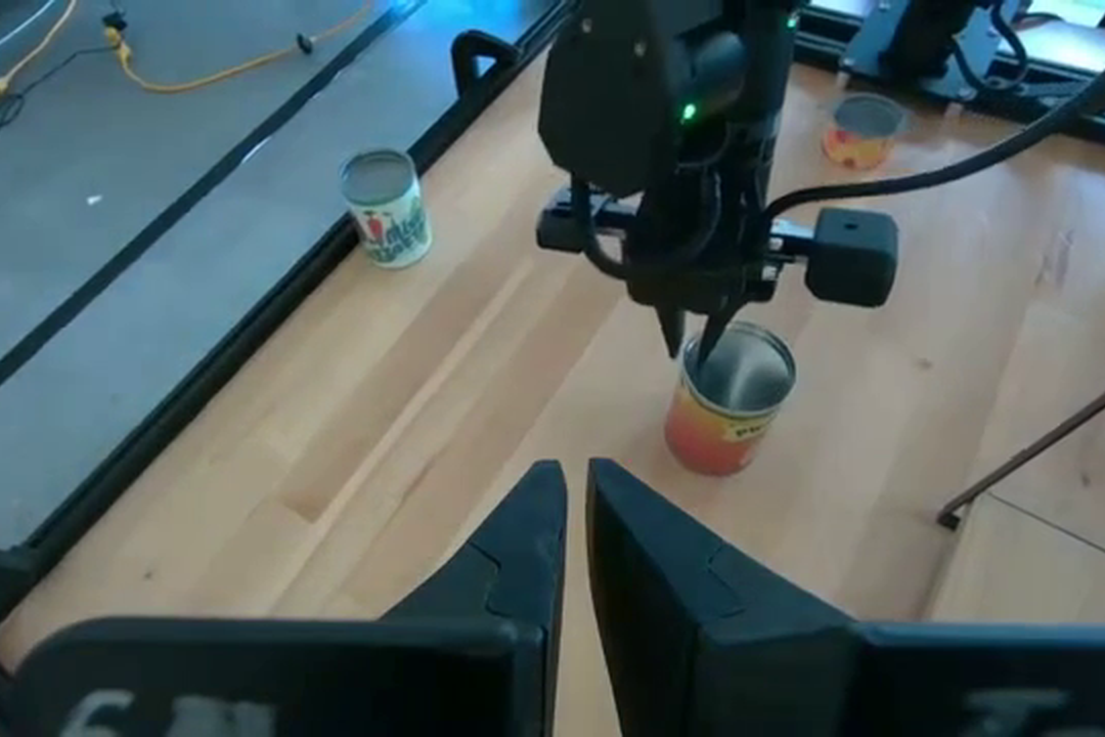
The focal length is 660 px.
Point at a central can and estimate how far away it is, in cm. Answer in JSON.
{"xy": [729, 402], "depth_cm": 39.9}
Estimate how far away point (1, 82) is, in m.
2.317
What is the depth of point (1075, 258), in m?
0.543
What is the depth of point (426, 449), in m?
0.505
